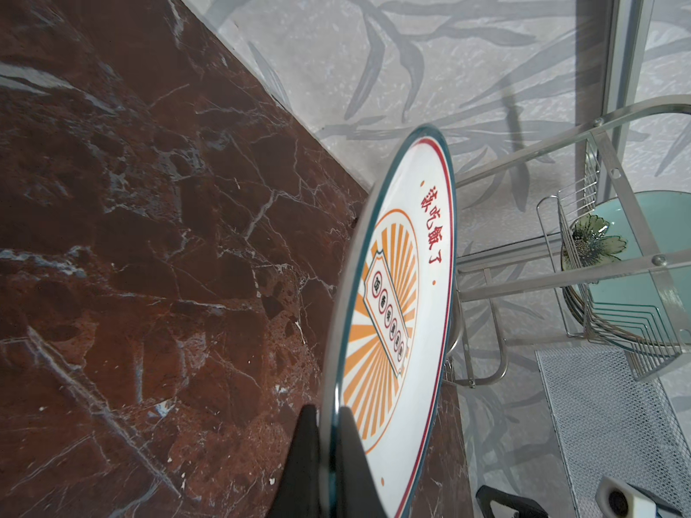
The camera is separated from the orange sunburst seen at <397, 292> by 16.3cm.
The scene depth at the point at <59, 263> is 17.3cm.
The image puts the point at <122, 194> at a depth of 21.0cm.
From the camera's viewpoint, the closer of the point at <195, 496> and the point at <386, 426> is the point at <386, 426>.
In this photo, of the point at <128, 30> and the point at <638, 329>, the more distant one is the point at <638, 329>.
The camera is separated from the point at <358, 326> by 11.4cm.
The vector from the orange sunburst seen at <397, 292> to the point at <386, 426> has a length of 6.6cm.
